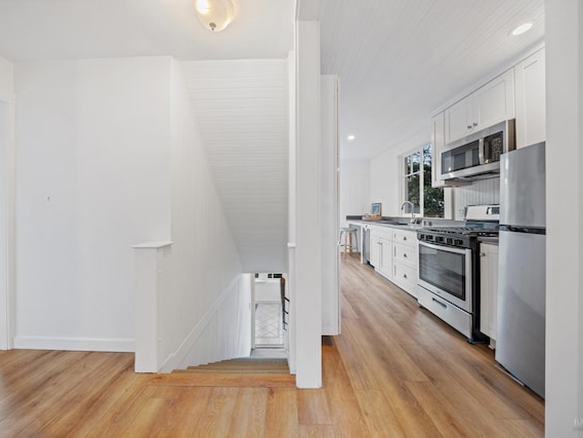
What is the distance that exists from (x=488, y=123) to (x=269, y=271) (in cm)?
346

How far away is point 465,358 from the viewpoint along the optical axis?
2.16 meters

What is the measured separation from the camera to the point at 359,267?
223 inches

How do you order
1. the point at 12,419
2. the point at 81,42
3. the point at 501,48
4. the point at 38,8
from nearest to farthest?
the point at 12,419
the point at 38,8
the point at 81,42
the point at 501,48

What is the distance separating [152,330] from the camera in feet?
6.19

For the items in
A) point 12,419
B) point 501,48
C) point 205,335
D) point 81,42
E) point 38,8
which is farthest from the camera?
point 205,335

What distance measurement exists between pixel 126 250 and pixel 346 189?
19.4ft

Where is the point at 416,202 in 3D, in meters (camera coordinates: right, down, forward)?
(2.34, -0.31, 5.30)

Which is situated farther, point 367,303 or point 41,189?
point 367,303

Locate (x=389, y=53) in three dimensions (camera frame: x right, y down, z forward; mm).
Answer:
(840, -1419, 2418)

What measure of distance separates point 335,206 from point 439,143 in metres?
2.16

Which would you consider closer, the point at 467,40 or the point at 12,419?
the point at 12,419

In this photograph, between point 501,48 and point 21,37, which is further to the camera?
point 501,48

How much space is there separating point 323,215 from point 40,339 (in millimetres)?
2565

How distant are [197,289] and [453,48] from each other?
3135mm

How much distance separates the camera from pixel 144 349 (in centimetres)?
188

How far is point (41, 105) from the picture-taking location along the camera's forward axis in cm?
222

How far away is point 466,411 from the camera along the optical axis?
1550mm

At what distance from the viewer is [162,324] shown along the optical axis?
2010mm

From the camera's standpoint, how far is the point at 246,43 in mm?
2044

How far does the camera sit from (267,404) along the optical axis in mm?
1535

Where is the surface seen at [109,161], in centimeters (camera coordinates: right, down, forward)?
(-149, -47, 221)

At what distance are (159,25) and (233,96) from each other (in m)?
0.76
